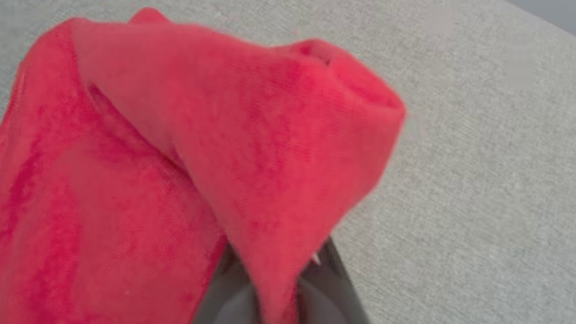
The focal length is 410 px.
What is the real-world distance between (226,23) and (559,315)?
26.7 cm

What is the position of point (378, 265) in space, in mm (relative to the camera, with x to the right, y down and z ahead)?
(49, 57, 228)

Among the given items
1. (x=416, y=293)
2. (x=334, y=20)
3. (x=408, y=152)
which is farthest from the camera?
(x=334, y=20)

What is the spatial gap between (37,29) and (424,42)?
26.0 centimetres

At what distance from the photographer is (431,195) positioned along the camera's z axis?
25.1 cm

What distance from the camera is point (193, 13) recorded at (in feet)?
0.894

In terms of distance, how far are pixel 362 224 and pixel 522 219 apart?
0.334ft

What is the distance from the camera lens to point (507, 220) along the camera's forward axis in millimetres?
254

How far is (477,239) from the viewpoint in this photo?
0.804ft

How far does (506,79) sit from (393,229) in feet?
0.506

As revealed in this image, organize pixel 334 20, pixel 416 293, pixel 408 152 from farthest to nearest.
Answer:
pixel 334 20 > pixel 408 152 > pixel 416 293

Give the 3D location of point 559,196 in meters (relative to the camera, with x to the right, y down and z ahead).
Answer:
(0.172, 0.022, 0.270)

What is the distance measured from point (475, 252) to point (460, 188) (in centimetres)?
3.9

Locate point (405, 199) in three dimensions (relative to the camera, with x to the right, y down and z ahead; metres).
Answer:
(0.068, 0.022, 0.246)

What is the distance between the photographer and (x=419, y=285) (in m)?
0.228

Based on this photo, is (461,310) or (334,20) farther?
(334,20)

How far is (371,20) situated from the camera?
0.303 metres

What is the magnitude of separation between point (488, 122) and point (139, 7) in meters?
0.243

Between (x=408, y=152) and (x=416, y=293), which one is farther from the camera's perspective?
(x=408, y=152)

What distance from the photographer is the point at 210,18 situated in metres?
0.273

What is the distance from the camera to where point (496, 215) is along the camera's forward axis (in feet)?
0.834

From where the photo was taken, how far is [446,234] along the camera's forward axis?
24.2 cm
